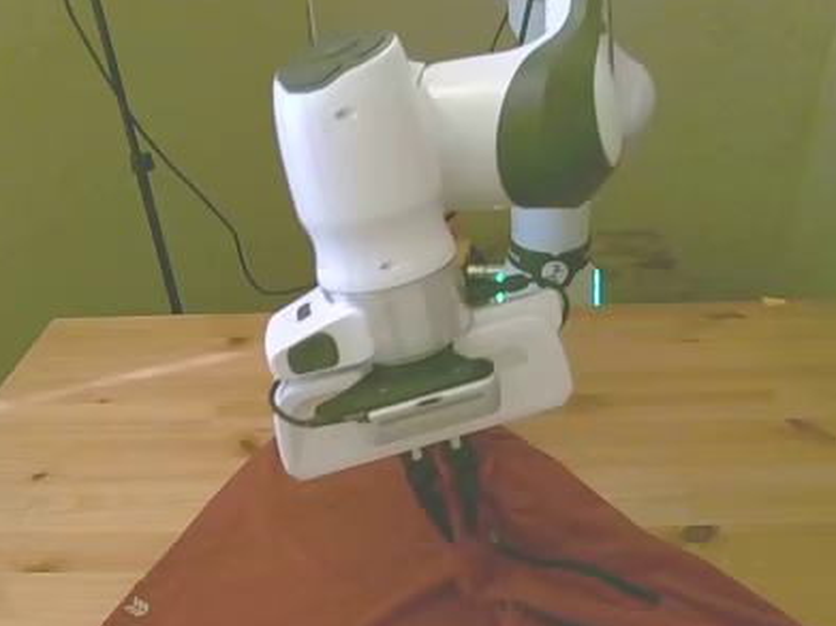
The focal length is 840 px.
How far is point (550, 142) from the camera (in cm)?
47.7
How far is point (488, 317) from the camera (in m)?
0.54
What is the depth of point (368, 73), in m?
0.44
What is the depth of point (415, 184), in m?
0.47
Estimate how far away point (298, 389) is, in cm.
52.0
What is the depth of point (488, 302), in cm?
54.1
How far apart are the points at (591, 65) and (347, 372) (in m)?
0.23
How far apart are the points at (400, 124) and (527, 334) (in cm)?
16.0
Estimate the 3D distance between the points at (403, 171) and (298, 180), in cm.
6.0
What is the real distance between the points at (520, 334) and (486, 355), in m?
0.03
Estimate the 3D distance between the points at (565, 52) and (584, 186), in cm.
7.7
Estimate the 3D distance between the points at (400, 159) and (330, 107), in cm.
4.6
